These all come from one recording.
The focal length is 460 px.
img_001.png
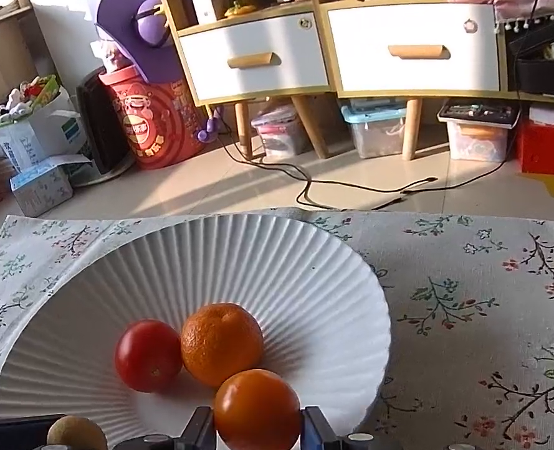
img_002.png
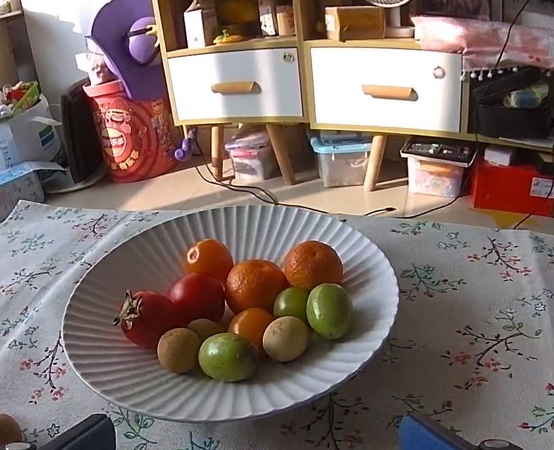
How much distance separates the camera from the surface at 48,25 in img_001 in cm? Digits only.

150.8

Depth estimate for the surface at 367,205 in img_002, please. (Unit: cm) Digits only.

115.0

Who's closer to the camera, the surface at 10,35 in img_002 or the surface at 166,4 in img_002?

surface at 166,4 in img_002

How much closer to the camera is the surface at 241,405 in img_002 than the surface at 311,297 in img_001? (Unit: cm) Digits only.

3.1

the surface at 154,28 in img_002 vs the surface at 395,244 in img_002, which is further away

surface at 154,28 in img_002

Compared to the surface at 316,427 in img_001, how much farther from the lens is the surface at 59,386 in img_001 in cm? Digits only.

10.9

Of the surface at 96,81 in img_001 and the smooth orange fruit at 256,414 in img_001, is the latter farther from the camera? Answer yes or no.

no

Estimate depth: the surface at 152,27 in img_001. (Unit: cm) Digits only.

113.8

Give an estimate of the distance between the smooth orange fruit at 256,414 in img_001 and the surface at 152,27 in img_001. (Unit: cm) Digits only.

121.9

